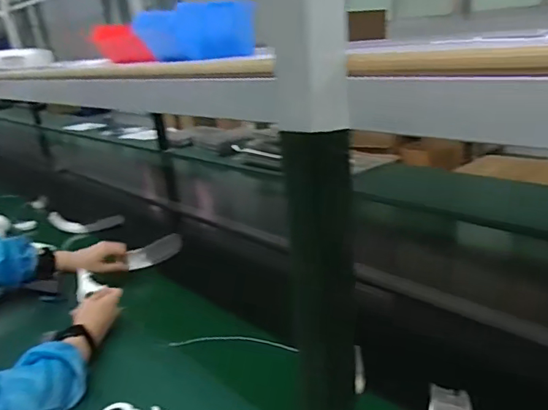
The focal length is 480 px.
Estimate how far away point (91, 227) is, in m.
1.45
